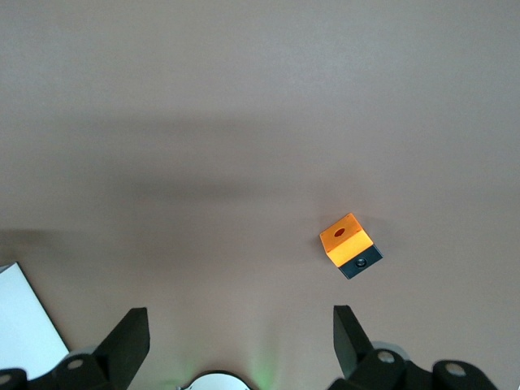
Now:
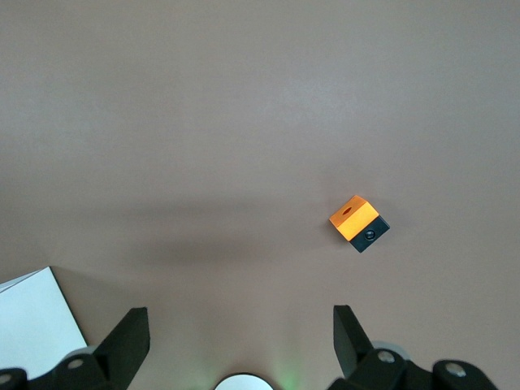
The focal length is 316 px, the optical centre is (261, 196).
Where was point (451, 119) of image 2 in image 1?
[466, 140]
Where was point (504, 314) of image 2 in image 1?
[482, 336]
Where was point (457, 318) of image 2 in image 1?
[435, 336]
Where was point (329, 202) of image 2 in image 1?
[321, 218]
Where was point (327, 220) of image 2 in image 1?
[317, 236]
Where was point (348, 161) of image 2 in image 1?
[346, 177]
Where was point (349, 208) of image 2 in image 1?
[342, 229]
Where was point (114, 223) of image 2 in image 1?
[87, 223]
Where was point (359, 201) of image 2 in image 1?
[353, 224]
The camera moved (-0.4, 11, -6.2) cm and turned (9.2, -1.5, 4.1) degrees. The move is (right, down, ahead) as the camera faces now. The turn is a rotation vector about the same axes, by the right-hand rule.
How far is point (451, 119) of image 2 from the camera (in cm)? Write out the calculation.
In image 1: (466, 140)
Lens distortion: small
With the camera's turn undone = (466, 140) rotated by (-9.2, 1.5, -4.1) degrees = (471, 176)
Shift in y = 176 - 119 = 57 px
Pixels from centre = 176 - 196 = -20 px
Depth = (focal length × move down - pixels from centre × move ahead) / shift = (316 × 11 - (-20) × (-6.2)) / 57 = (3476 - 124) / 57 = 3352 / 57 = 58.8 cm
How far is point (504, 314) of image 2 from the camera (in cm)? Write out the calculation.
In image 1: (482, 336)
Lens distortion: small
With the camera's turn undone = (482, 336) rotated by (-9.2, 1.5, -4.1) degrees = (527, 387)
Shift in y = 387 - 314 = 73 px
Pixels from centre = 387 - 196 = 191 px
Depth = (focal length × move down - pixels from centre × move ahead) / shift = (316 × 11 - 191 × (-6.2)) / 73 = (3476 - (-1184.2)) / 73 = 4660.2 / 73 = 63.8 cm
